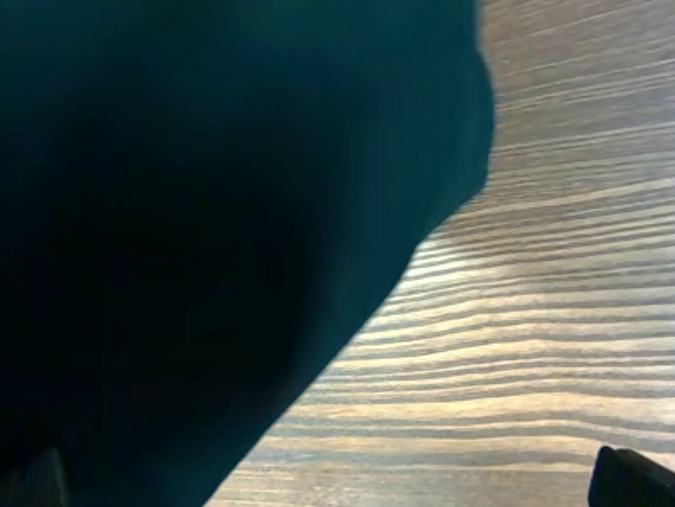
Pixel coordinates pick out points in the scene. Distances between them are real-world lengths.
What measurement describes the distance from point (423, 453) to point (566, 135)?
0.199 metres

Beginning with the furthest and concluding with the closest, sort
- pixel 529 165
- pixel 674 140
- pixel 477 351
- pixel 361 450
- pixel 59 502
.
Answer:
pixel 361 450 → pixel 477 351 → pixel 529 165 → pixel 674 140 → pixel 59 502

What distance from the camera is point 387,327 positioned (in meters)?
0.319

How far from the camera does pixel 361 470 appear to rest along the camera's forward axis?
0.350 metres

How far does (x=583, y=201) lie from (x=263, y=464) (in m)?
0.275

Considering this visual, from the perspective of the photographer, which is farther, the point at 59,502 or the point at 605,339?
the point at 605,339

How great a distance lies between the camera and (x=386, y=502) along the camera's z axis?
34.8 centimetres

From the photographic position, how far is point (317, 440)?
360 millimetres

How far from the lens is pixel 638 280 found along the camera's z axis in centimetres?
25.7

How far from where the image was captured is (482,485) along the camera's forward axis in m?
0.316

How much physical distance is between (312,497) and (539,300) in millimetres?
212

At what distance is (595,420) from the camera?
28.0 centimetres

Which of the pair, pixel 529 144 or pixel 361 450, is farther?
pixel 361 450

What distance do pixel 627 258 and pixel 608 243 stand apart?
0.036 feet

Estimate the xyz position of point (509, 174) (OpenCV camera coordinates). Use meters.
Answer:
(0.085, -0.039, 0.271)

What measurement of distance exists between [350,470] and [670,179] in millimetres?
251

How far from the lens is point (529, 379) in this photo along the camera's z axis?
0.290 m

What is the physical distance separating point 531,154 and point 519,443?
15.9 cm

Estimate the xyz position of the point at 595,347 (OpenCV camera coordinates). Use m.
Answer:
(0.130, 0.047, 0.272)

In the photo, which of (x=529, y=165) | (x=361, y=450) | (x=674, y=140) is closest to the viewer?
(x=674, y=140)

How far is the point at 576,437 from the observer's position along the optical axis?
286 mm

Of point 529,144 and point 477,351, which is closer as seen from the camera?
point 529,144

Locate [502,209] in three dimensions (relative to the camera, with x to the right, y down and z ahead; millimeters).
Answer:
(84, -22, 276)
